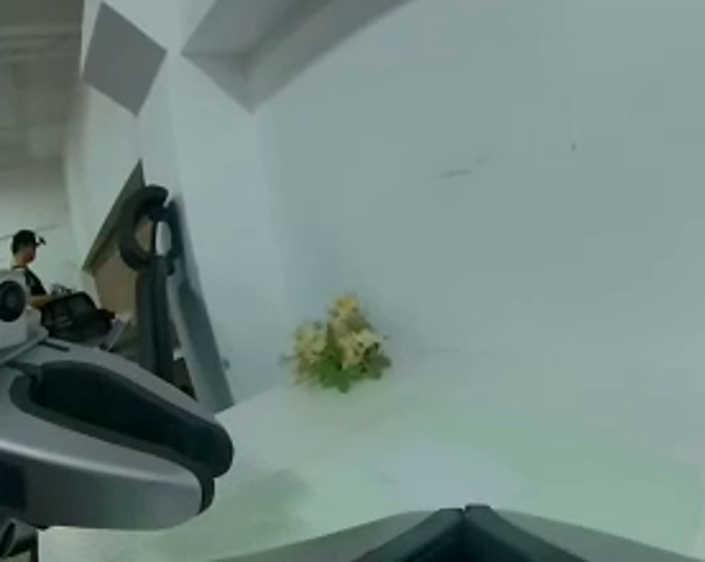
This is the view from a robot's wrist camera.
Prompt: For this image, is the camera closer to point (417, 21) or not, when compared with point (295, 292)?
Response: Yes

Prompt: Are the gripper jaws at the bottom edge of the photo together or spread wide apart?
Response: Together

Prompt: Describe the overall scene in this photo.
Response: A bunch of yellowish flowers with green leaves sits on a pale surface in front of a plain, light wall. Grey and black robotic equipment is on the left, and gripper tips show at the bottom edge. In the left background, a person in a dark cap is near a dark chair.

Prompt: Point (404, 351) is how far from the flowers seen at (335, 343)?
Response: 13.6 cm

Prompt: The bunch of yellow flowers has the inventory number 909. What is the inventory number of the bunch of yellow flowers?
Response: The inventory number of the bunch of yellow flowers is 909.

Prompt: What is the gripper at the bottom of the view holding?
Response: Nothing

